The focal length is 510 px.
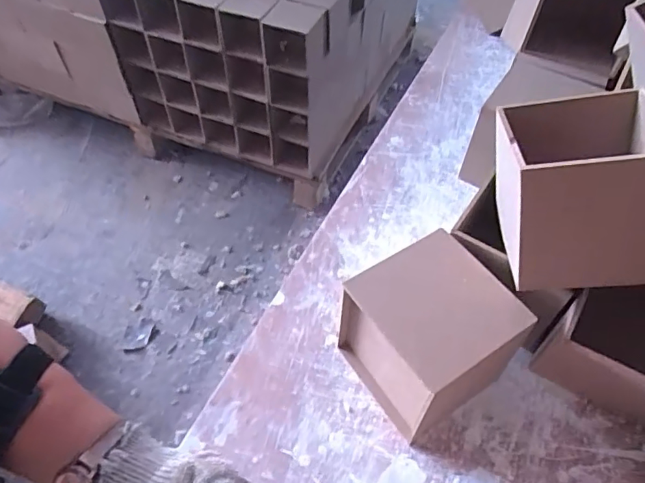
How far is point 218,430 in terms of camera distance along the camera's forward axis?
435mm

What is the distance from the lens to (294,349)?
1.601ft

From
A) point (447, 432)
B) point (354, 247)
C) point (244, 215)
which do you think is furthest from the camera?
point (244, 215)

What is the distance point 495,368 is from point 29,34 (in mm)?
1610

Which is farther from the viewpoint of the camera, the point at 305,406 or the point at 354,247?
the point at 354,247

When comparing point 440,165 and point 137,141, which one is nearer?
point 440,165

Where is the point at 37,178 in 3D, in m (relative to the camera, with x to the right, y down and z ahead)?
(-0.911, -0.201, 1.636)

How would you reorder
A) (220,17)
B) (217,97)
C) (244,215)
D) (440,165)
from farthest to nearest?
(244,215) > (217,97) > (220,17) > (440,165)

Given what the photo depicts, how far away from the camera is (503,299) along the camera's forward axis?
1.292 feet

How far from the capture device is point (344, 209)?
60.2cm

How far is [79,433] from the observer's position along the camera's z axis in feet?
1.108

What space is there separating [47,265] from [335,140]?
0.920 m

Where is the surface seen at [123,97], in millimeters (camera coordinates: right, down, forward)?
(-599, -434, 1542)

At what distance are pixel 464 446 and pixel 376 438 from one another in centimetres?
7.5

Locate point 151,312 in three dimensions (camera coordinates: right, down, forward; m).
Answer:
(-0.441, 0.183, 1.317)

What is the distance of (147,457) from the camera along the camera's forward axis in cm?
34.6

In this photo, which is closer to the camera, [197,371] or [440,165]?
[440,165]

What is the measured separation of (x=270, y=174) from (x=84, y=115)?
0.720 meters

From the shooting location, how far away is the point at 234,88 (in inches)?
51.49

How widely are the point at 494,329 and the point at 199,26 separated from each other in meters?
1.104

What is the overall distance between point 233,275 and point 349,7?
2.543 ft

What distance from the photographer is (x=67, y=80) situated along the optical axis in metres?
1.568

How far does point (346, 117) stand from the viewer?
1534 mm
